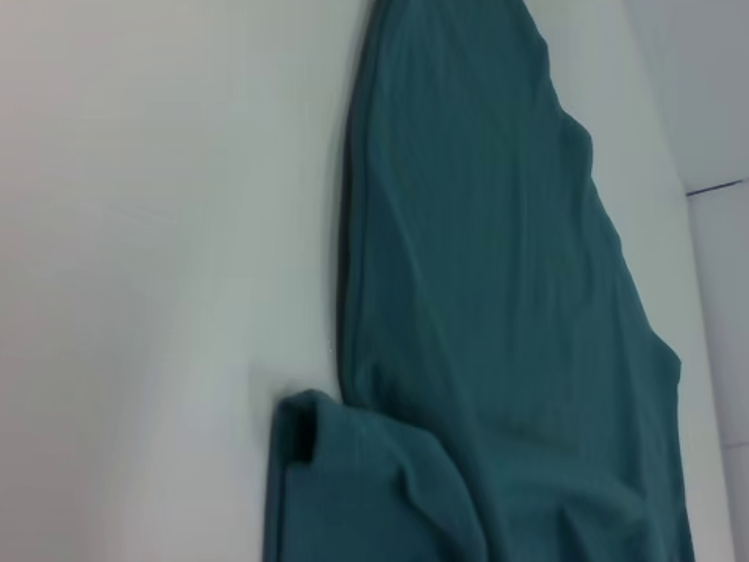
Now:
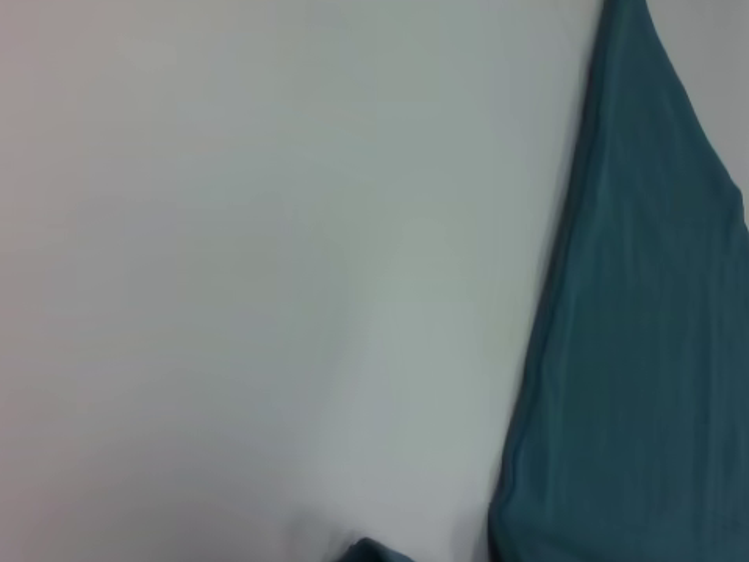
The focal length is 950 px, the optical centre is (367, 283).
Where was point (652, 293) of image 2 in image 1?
[465, 118]
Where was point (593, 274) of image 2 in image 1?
[405, 78]
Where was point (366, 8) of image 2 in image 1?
out of view
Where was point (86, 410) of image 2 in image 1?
out of view
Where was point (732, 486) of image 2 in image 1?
[542, 323]
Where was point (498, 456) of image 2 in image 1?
[304, 237]
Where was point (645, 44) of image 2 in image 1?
out of view
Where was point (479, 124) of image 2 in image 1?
out of view
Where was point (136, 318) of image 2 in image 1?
out of view
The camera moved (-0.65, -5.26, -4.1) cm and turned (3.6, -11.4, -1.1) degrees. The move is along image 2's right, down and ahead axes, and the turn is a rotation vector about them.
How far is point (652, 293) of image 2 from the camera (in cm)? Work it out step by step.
Same point in image 1: (465, 118)
Lens distortion: small
Without the rotation = (465, 118) rotated by (-3.6, 11.4, 1.1) degrees = (664, 177)
Parallax in y = 177 - 293 = -116 px
Pixels from centre = 177 - 283 = -106 px
Depth = (focal length · move down - pixels from centre · move ahead) / parallax = (950 · (-5.26) - (-106) · (-4.1)) / (-116) = (-4997 - 434.6) / (-116) = -5431.6 / (-116) = 46.8 cm
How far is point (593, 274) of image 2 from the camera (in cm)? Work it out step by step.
Same point in image 1: (405, 78)
Lens distortion: small
Without the rotation = (405, 78) rotated by (-3.6, 11.4, 1.1) degrees = (600, 138)
Parallax in y = 138 - 274 = -136 px
Pixels from centre = 138 - 283 = -145 px
Depth = (focal length · move down - pixels from centre · move ahead) / parallax = (950 · (-5.26) - (-145) · (-4.1)) / (-136) = (-4997 - 594.5) / (-136) = -5591.5 / (-136) = 41.1 cm
